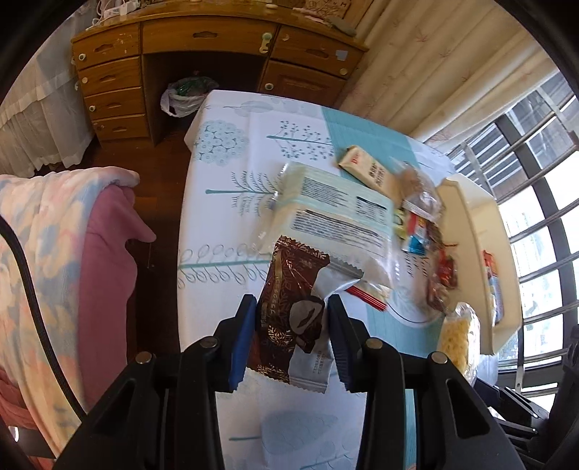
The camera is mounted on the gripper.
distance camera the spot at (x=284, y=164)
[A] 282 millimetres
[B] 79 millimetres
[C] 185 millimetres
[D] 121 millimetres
[A] 282 millimetres
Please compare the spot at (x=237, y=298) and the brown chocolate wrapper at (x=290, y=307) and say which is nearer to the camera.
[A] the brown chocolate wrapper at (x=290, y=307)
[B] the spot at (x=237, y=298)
[A] the brown chocolate wrapper at (x=290, y=307)
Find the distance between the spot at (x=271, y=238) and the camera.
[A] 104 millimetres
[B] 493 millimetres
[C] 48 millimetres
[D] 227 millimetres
[D] 227 millimetres
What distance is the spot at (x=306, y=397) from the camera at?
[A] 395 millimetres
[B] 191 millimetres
[B] 191 millimetres
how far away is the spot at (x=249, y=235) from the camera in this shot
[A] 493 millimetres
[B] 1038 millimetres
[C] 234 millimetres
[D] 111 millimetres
[C] 234 millimetres
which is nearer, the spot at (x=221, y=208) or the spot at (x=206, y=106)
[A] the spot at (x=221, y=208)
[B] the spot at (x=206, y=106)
[A] the spot at (x=221, y=208)
